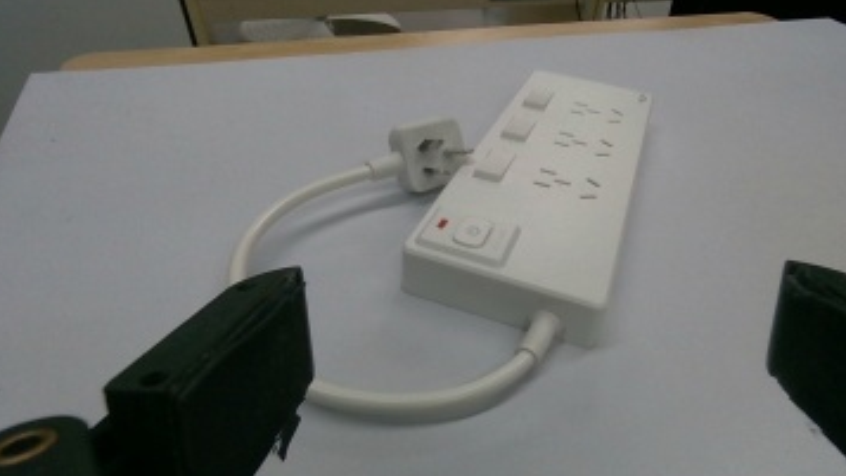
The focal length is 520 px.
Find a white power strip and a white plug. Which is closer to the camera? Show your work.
White power strip: pixel (515, 240), depth ≈ 22.2 cm
White plug: pixel (427, 143), depth ≈ 26.8 cm
Compare the depths: 22.2 < 26.8
Answer: white power strip
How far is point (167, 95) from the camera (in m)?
0.342
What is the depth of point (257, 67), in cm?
38.8
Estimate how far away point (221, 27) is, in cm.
138.9
